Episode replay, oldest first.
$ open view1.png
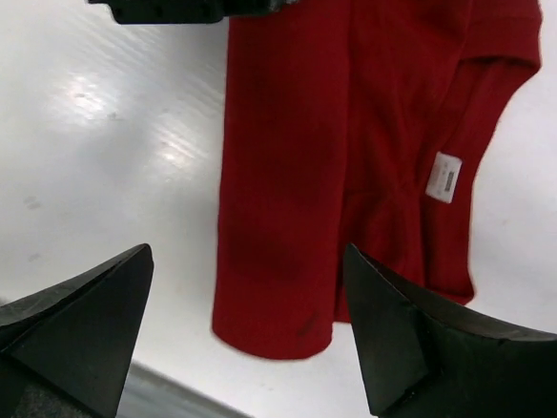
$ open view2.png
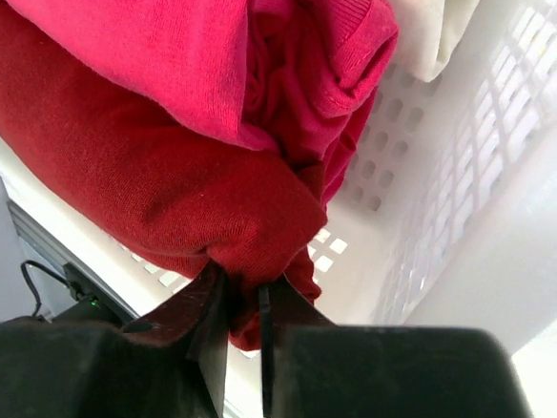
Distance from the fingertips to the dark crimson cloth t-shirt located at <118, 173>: 6 centimetres.
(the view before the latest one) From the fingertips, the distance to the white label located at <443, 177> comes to 16 centimetres.
